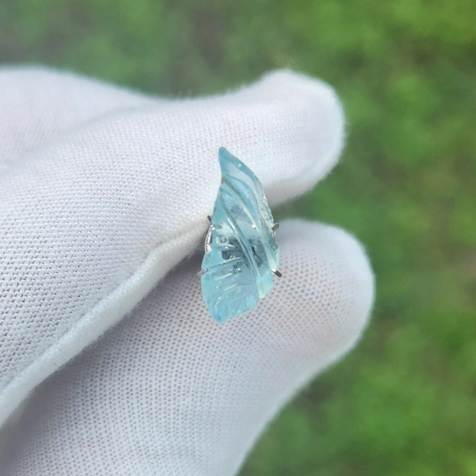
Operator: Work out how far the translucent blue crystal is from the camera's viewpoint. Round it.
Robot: 9 centimeters
